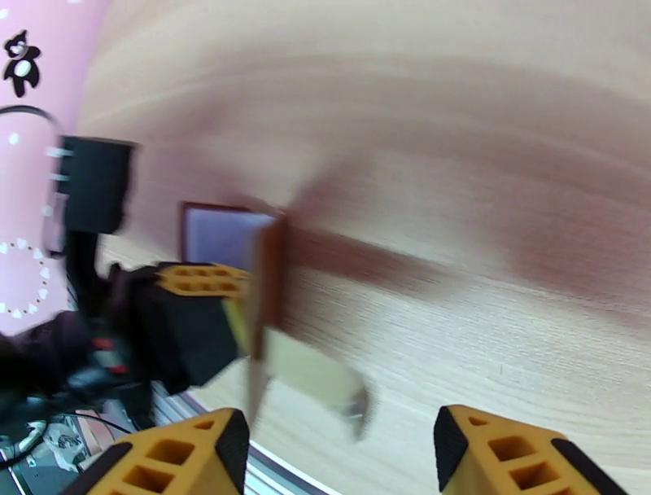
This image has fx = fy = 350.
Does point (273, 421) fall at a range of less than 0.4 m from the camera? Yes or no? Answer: yes
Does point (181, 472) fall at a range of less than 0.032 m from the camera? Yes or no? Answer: no
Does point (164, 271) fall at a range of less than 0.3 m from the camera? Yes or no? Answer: yes
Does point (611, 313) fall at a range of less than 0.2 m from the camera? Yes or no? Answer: yes
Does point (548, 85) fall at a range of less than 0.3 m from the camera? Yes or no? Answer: yes
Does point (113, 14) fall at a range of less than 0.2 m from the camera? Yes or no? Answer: no
